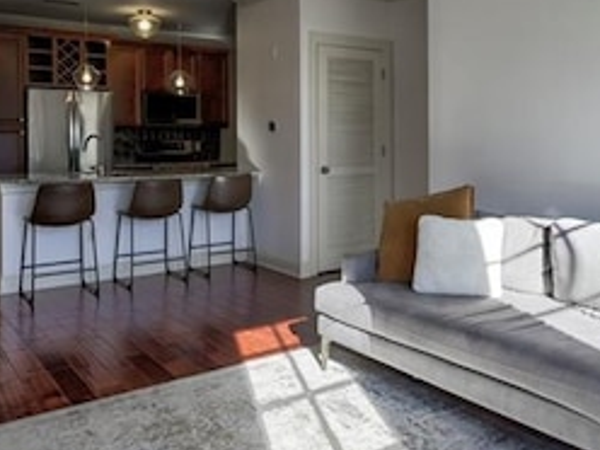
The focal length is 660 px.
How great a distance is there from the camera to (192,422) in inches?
117

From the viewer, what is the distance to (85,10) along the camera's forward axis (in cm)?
738

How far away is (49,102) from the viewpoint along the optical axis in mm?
7464

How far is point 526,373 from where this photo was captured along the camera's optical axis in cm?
239

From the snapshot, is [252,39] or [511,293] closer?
[511,293]

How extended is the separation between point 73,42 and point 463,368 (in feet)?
21.3

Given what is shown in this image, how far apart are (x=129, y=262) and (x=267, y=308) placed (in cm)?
166

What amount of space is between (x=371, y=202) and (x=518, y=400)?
3.77 metres

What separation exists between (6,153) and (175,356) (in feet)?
15.4

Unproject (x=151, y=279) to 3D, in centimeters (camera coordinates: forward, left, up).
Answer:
(582, 121, -42)

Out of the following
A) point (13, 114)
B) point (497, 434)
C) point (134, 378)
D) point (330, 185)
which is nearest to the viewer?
point (497, 434)

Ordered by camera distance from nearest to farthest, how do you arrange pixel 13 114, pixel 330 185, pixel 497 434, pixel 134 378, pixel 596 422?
pixel 596 422 → pixel 497 434 → pixel 134 378 → pixel 330 185 → pixel 13 114

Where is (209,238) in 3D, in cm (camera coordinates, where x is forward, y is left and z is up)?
(629, 80, -9)

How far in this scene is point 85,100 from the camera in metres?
7.56

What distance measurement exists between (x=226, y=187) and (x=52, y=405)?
278 cm

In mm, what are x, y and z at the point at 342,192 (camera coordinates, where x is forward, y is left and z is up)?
(5923, -405, 315)

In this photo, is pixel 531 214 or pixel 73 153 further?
pixel 73 153

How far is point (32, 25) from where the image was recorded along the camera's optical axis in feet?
25.0

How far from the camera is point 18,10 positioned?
739 cm

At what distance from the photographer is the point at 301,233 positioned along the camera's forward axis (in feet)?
18.7

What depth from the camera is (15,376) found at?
363cm

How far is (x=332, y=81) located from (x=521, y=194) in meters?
2.52

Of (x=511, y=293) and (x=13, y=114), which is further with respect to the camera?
(x=13, y=114)
